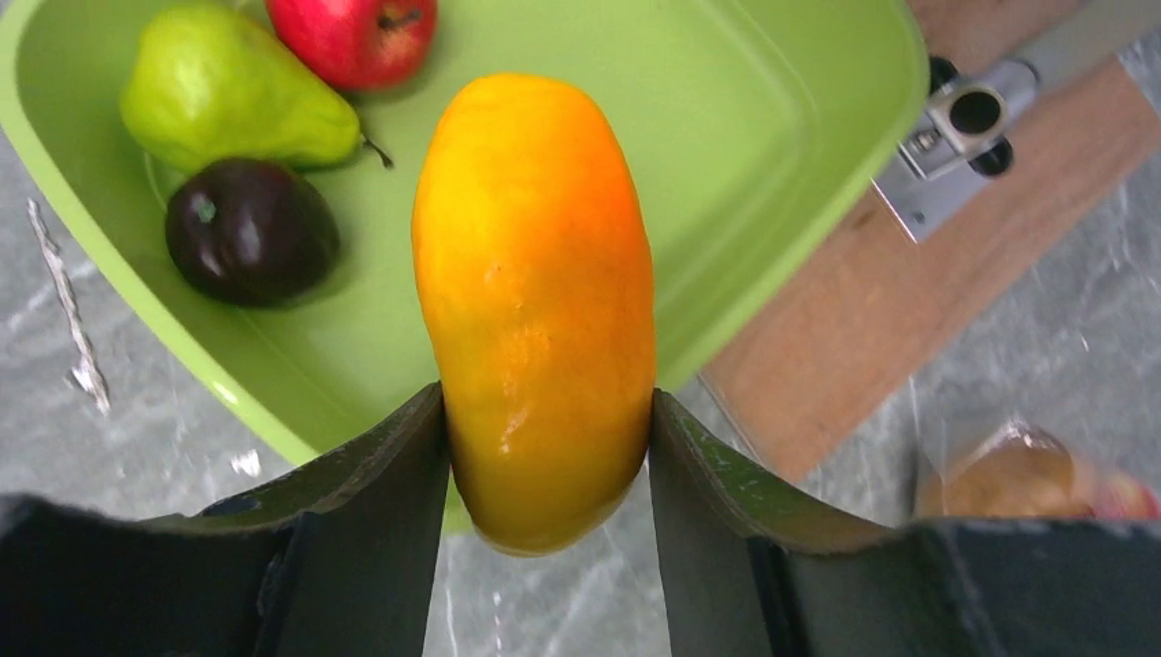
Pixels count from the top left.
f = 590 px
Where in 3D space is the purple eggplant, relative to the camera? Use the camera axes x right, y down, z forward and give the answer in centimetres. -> (-12.7, -3.9, 22.8)
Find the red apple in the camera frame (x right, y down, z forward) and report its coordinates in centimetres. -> (-9.7, -13.0, 26.1)
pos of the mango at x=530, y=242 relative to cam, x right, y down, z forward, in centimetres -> (-1.0, -1.8, 11.9)
